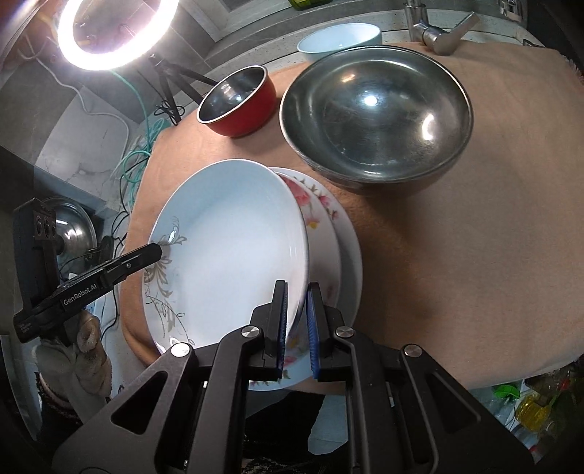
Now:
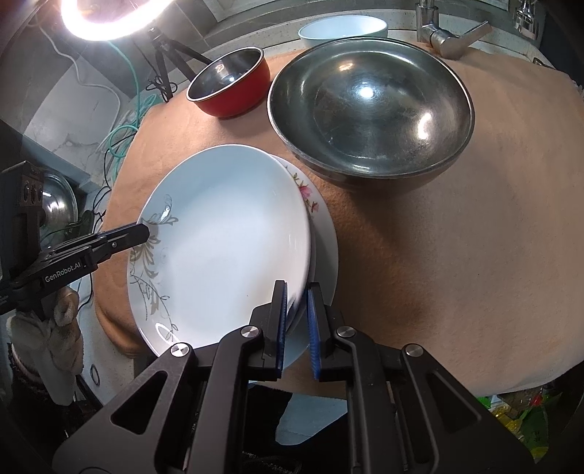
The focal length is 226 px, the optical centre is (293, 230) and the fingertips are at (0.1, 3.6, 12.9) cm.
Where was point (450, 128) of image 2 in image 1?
[453, 126]
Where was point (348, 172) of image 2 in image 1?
[361, 179]
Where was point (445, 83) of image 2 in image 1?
[443, 82]
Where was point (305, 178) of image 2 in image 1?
[323, 188]
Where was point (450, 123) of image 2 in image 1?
[452, 120]
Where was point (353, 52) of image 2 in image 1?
[353, 63]
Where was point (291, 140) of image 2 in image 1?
[306, 153]
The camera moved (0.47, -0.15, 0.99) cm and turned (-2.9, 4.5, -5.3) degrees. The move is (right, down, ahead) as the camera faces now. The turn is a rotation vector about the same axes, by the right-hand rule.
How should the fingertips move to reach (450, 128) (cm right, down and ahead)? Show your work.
Match in image 1: (453, 126)
Lens distortion: too large to triangulate
Depth by eye ≈ 11.2 cm
Right of the camera ≈ 10.5 cm
Down from the camera ≈ -6.8 cm
From the fingertips = (right, down, depth) - fingertips = (10.5, -6.8, 11.2) - (0.1, 3.6, 12.9) = (10.4, -10.4, -1.7) cm
Is that point where the fingertips would close? no
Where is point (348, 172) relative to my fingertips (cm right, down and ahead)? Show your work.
Match in image 1: (361, 179)
Lens distortion: small
Without the rotation = (361, 179) rotated by (2.9, -4.5, 5.3) degrees = (348, 174)
Parallax in y = 174 - 172 = 2 px, too small to triangulate
Depth by eye ≈ 11.1 cm
Right of the camera ≈ 2.8 cm
Down from the camera ≈ -3.0 cm
From the fingertips = (right, down, depth) - fingertips = (2.8, -3.0, 11.1) - (0.1, 3.6, 12.9) = (2.7, -6.6, -1.8) cm
Is that point where the fingertips would close? no
